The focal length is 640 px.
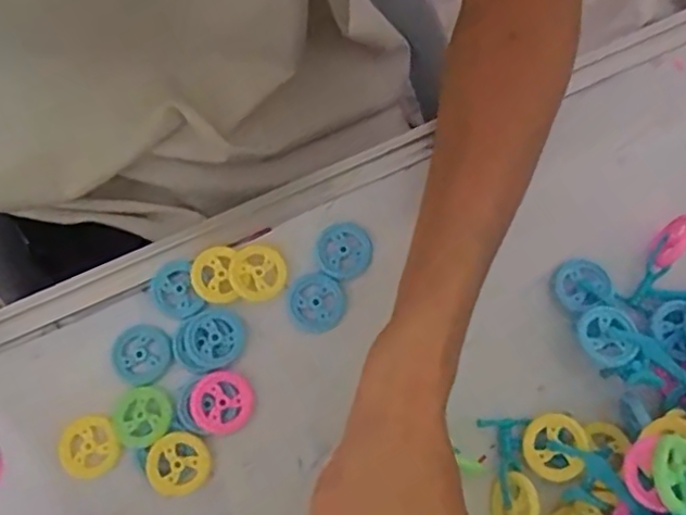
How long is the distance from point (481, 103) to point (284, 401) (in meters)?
0.17

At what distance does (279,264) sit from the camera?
338mm

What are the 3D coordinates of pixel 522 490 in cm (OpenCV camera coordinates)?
(8.2, 10.7, 29.0)

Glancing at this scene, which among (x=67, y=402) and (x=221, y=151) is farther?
(x=221, y=151)

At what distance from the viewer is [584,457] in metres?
0.29

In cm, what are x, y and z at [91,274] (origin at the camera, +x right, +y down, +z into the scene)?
(-15.2, 1.0, 39.4)

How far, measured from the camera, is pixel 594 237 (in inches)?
14.79

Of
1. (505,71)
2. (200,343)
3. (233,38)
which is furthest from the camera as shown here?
(233,38)

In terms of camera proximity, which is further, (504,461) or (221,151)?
(221,151)

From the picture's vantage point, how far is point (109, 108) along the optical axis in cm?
37.3

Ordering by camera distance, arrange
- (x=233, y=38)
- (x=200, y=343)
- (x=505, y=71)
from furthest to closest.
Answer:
1. (x=233, y=38)
2. (x=200, y=343)
3. (x=505, y=71)

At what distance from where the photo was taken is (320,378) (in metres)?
0.33

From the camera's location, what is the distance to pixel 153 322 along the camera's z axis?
0.34 m

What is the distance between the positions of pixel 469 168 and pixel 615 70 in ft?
0.52

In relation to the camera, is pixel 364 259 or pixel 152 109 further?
pixel 152 109

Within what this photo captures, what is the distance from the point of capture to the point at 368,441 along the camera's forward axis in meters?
0.24

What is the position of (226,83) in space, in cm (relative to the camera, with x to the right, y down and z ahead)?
(-7.0, -10.6, 39.1)

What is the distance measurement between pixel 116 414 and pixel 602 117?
31.1cm

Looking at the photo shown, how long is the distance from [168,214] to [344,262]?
13.8cm

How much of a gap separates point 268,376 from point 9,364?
0.435ft

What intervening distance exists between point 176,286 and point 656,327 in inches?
9.58

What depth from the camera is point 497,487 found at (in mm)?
303

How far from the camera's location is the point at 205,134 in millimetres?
398
